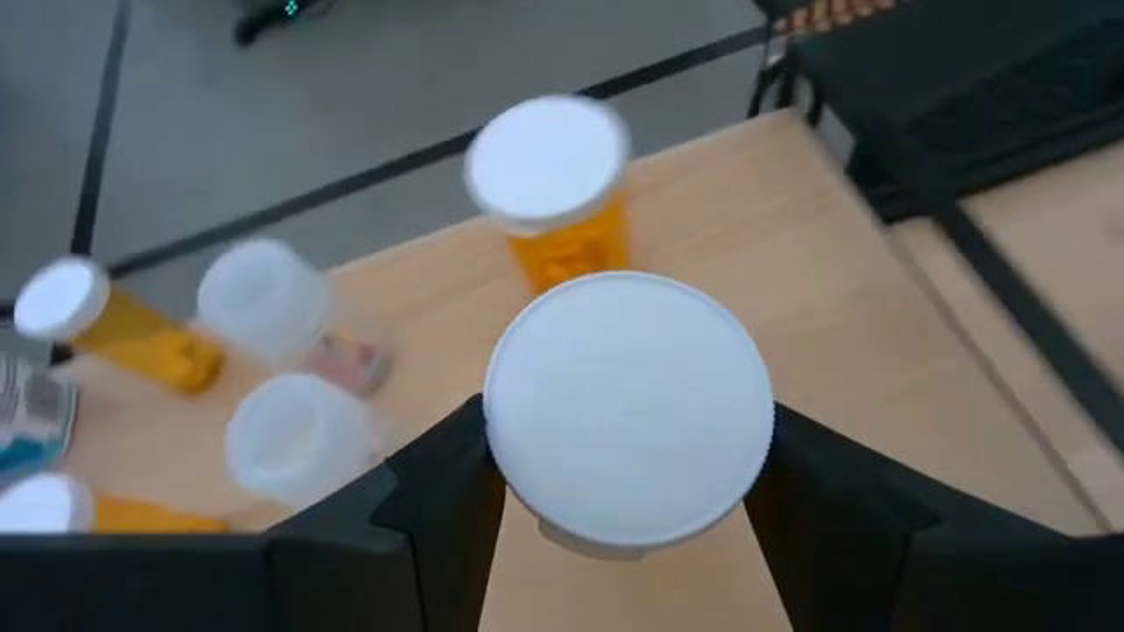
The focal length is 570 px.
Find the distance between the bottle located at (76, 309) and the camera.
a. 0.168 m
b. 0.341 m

a. 0.168 m

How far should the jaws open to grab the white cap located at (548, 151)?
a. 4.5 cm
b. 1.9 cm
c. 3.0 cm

a. 4.5 cm

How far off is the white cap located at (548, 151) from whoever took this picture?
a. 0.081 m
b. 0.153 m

b. 0.153 m

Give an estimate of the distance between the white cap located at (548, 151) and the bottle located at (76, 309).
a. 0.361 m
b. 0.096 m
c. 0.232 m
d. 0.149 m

d. 0.149 m

